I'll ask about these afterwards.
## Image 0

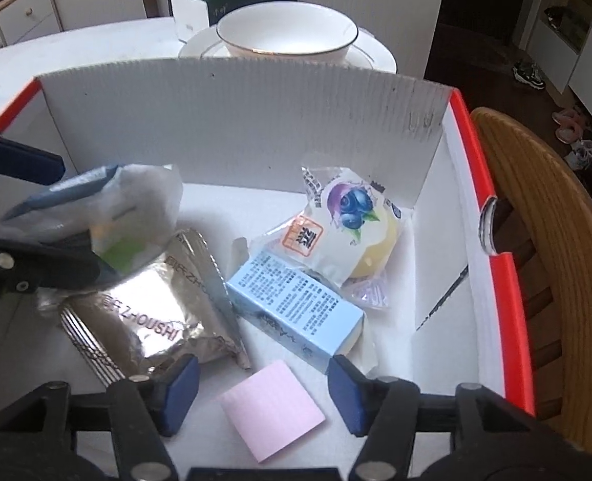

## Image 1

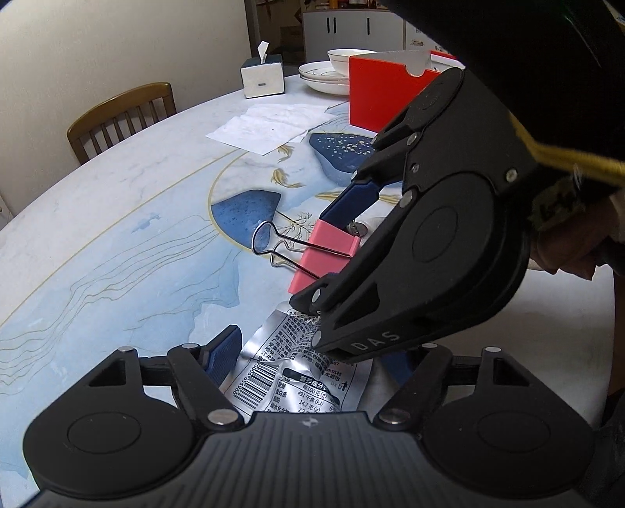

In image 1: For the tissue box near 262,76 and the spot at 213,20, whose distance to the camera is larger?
The spot at 213,20.

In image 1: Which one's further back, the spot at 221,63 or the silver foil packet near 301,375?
The spot at 221,63.

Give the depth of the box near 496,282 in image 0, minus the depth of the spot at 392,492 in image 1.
3.6 in.

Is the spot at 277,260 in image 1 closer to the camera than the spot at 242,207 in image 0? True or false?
True.

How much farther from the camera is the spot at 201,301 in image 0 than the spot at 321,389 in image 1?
2.5 in.

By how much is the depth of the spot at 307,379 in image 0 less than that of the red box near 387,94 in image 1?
5.2 in.

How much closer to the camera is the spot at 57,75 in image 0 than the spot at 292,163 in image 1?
5.0 in.

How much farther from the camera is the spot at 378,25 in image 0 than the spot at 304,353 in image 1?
37.4 in.

